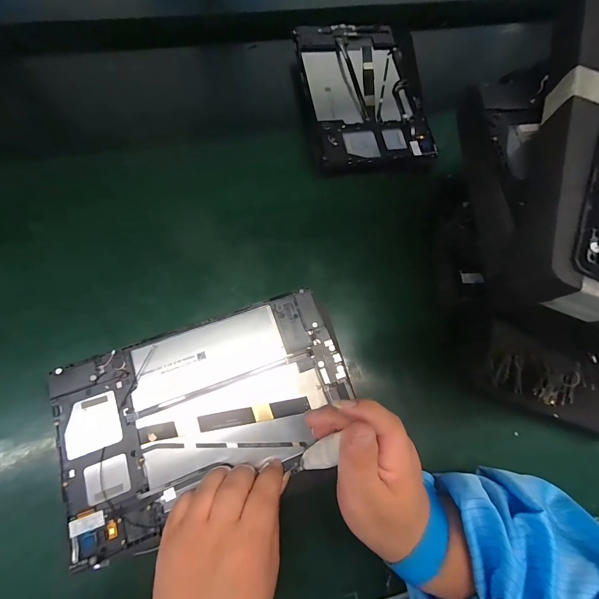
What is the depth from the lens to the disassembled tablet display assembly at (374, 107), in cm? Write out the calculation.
Opposite edges: (365, 25), (365, 169)
True size across the line of sight ≈ 19.3 cm
Size in the image = 169 - 25 = 144 px
Focal length ≈ 290 px
Distance from the camera = focal length * true size / size in the image = 290 * 19.3 / 144 = 38.9 cm
